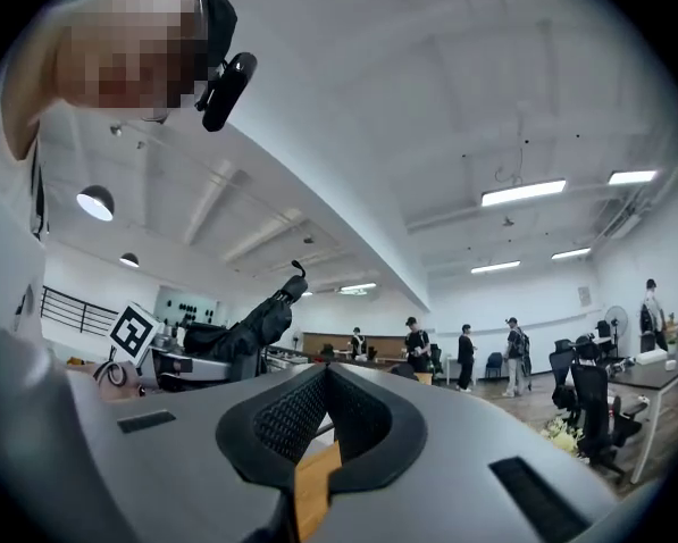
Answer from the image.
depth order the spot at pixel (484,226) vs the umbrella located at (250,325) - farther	spot at pixel (484,226)
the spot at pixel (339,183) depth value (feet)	4.2
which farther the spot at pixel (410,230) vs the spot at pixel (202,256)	spot at pixel (202,256)
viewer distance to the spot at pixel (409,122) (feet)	5.4
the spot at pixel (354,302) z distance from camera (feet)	21.1
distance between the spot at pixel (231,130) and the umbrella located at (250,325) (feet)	3.0
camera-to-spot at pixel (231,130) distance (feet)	1.9
